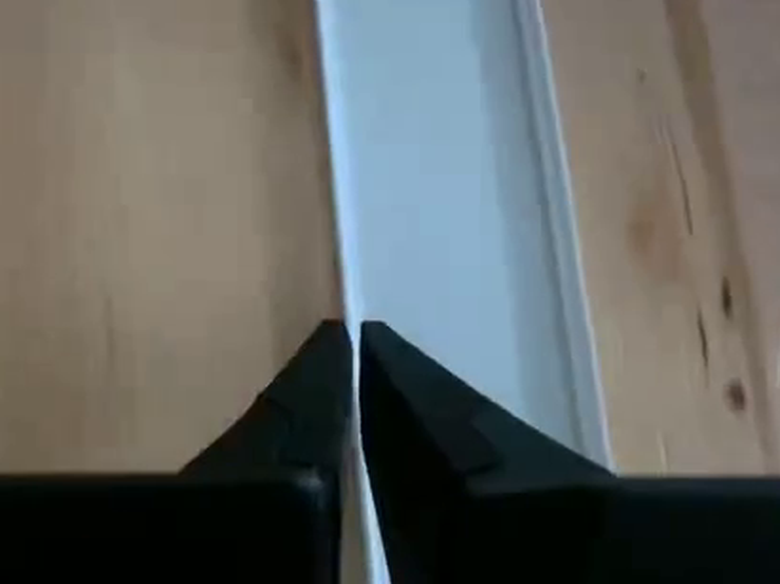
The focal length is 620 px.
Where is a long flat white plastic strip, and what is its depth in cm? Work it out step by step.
Pixel: (439, 167)
Edges: (337, 203), (566, 169)
Size in the image = sqrt((566 - 337)**2 + (203 - 169)**2) = 232 px
True size ~ 5.4 cm
Distance = focal length * true size / size in the image = 620 * 5.4 / 232 = 14.4 cm
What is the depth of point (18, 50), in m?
0.143
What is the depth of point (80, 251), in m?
0.136
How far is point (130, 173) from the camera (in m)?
0.139
